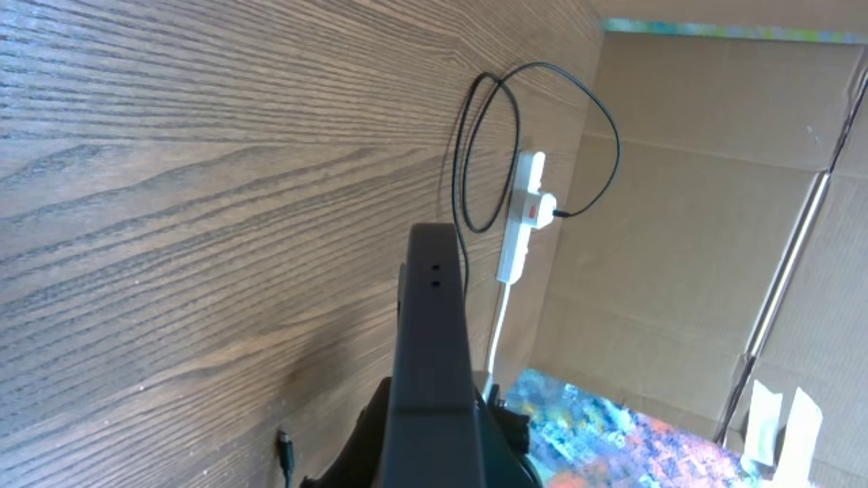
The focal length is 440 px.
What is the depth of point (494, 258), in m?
0.669
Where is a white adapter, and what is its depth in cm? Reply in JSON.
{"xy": [532, 204], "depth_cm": 63.6}
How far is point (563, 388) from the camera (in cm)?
111.1
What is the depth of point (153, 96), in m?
0.195
